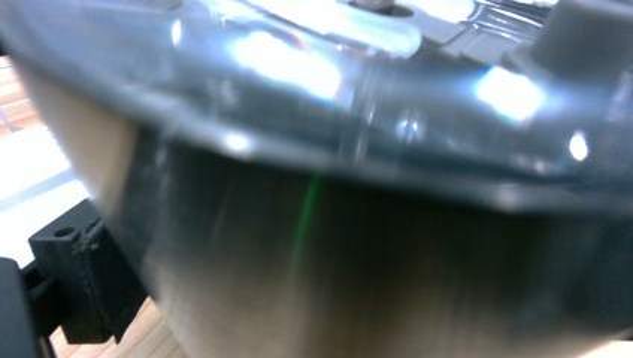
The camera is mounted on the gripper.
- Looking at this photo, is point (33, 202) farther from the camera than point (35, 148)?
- No.
